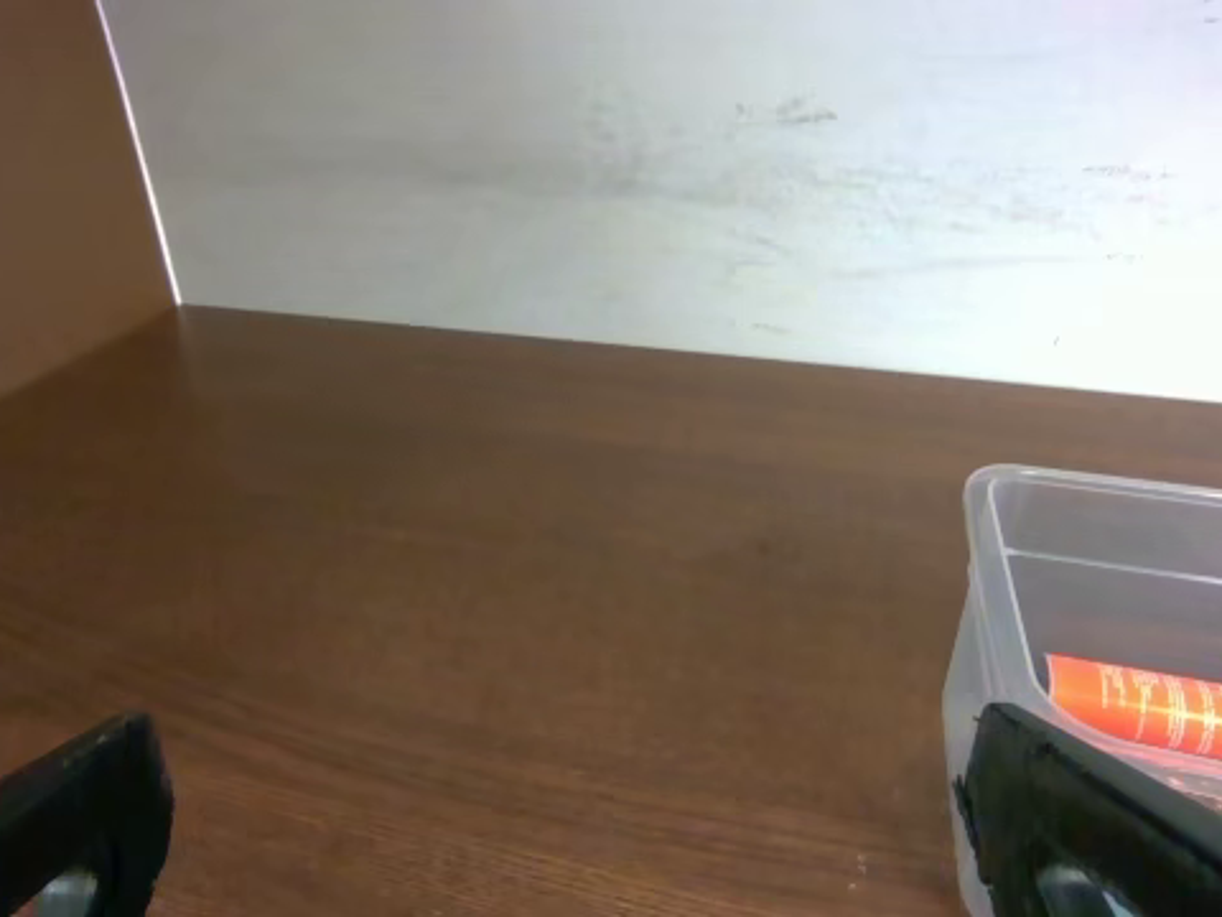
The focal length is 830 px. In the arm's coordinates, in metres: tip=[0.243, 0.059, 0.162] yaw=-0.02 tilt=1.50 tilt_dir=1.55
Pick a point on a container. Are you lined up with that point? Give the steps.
Container: at (1164, 576)
Spot straight below the gripper: below the image
Error right in the image ≈ 0.208 m
Error up in the image ≈ 0.163 m
Image right, in the arm's axes = (cos(yaw), sin(yaw)) = (cos(-0.02), sin(-0.02)) = (1.000, -0.020)
Image up, in the arm's axes = (-sin(yaw), cos(yaw)) = (0.020, 1.000)
Move = error right × image right + error up × image up = 0.208 × (1.000, -0.020) + 0.163 × (0.020, 1.000) = (0.211, 0.159) m
Goal = tip + move = (0.243, 0.059) + (0.211, 0.159) = (0.454, 0.218) m
Distance to move = √(0.211² + 0.159²) = 0.264 m
Lined up (within 0.02 m)? 0.264 ≥ 0.02, so no
